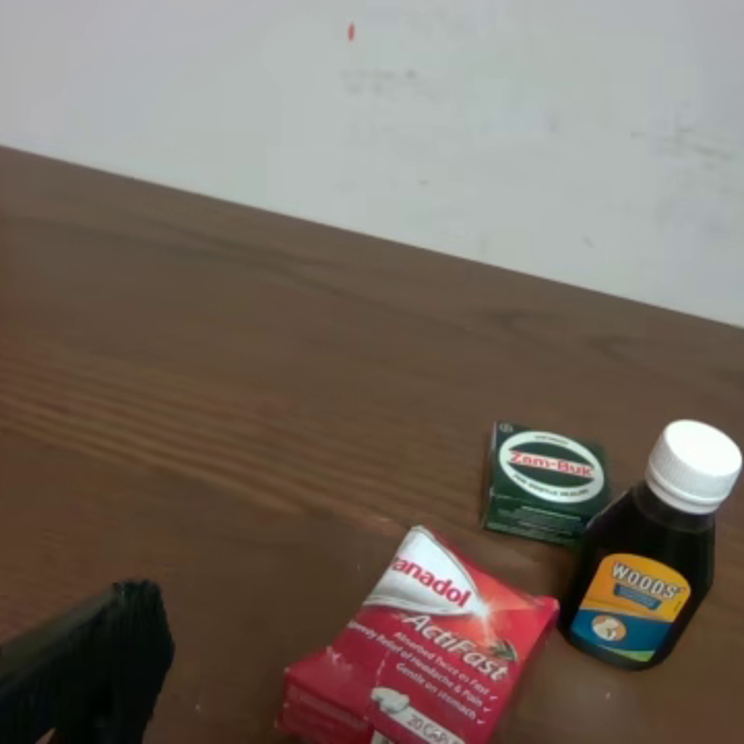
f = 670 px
the small green box at (550,488) lateral displacement from the fingertips (cm):
right 4
the white cap at (693,474) distance from fingertips (cm):
16
the small green box at (550,488) ahead of fingertips along the gripper's axis (cm):
21
